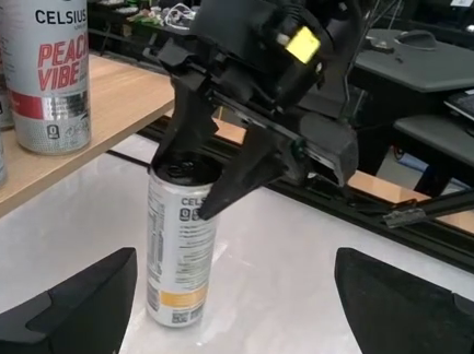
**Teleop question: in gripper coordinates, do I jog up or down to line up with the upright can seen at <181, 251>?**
It's down in the gripper's frame.

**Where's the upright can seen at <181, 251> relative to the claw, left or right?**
For the upright can seen at <181, 251>, it's left.

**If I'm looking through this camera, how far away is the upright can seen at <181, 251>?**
That's 276 millimetres.

